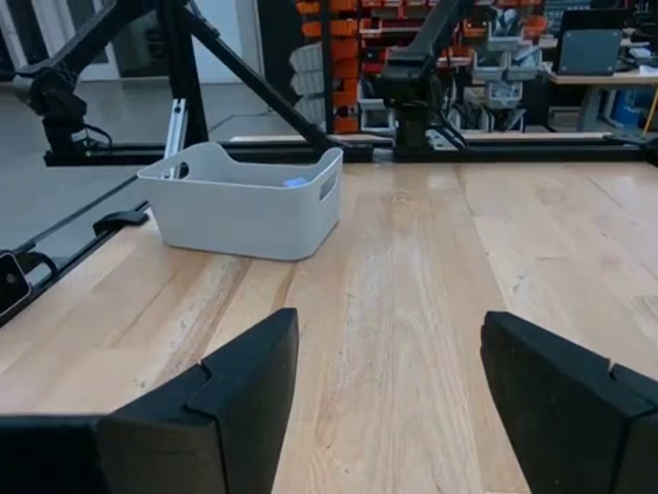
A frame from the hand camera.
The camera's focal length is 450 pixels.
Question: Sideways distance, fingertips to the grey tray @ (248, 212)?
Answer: It comes to 106 millimetres to the left.

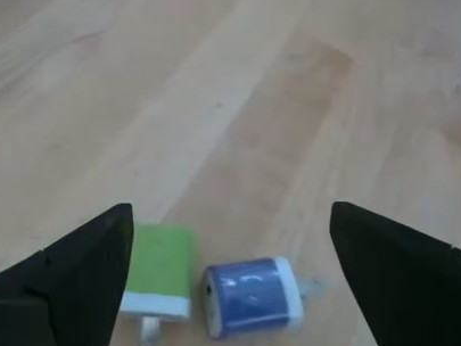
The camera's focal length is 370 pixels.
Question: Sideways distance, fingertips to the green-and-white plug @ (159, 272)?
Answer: It comes to 24 millimetres to the left.

